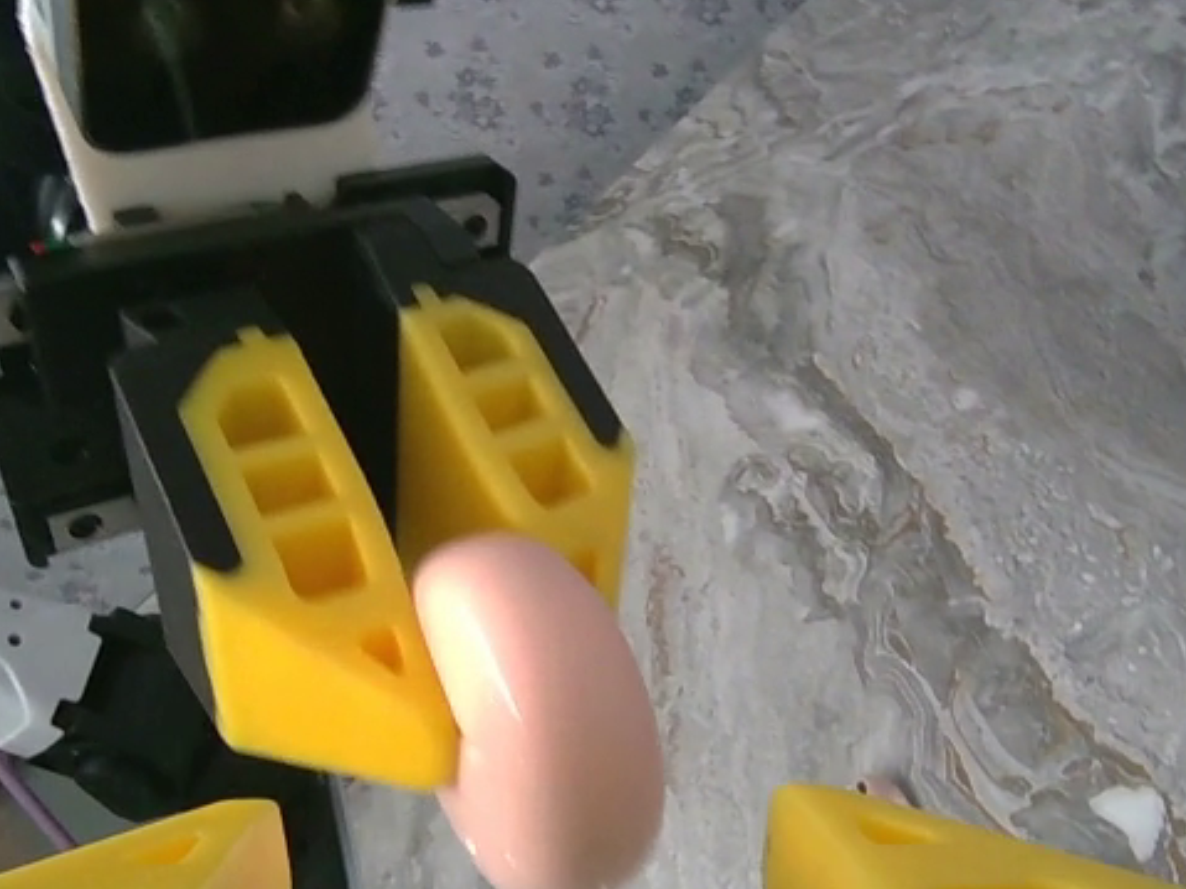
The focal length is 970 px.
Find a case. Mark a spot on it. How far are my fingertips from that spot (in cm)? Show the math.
Where the fingertips would meet: at (525, 834), depth ≈ 9.4 cm
Case: at (548, 716), depth ≈ 10.4 cm
Forward = object depth - fingertip depth = 10.4 - 9.4 = 1.0 cm
Right of the fingertips ≈ 0.3 cm
Down from the fingertips ≈ -0.9 cm
Distance = sqrt(forward^2 + right^2 + down^2) = sqrt(1.0^2 + 0.3^2 + (-0.9)^2) = 1.4 cm
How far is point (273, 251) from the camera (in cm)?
15.2
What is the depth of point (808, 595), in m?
0.404
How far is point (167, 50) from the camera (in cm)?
12.6
